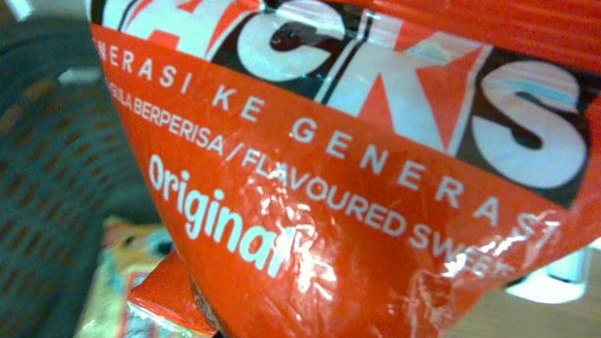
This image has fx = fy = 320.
viewer distance to the spot at pixel (50, 256): 35 cm
range to the spot at pixel (541, 313): 58 cm
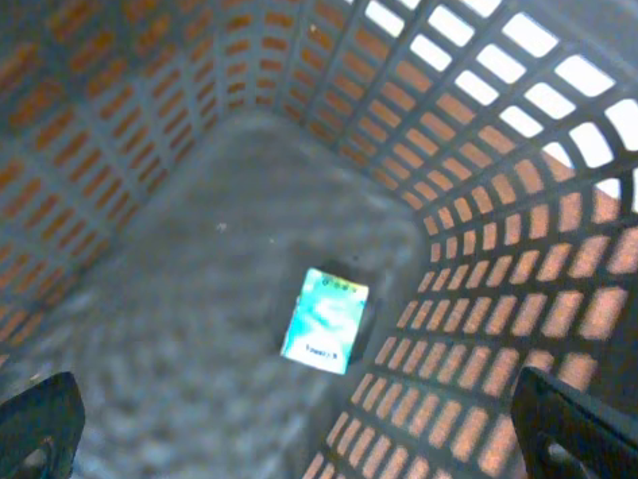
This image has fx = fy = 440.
viewer distance to the spot at pixel (333, 252): 40 cm
range to the spot at pixel (402, 165): 39 cm
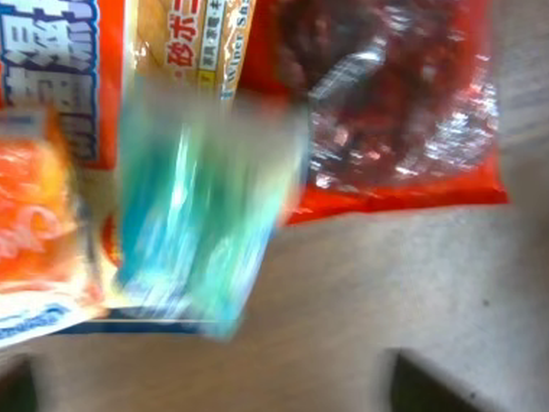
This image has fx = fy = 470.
viewer distance to the spot at pixel (478, 0): 16 cm
range to the spot at pixel (441, 223): 24 cm
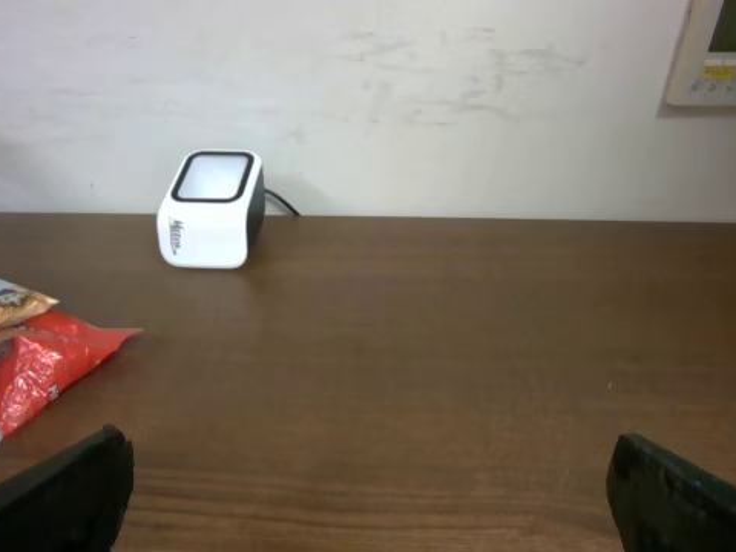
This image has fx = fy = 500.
viewer distance to the spot at pixel (233, 399): 35 cm
range to the spot at pixel (519, 146): 59 cm
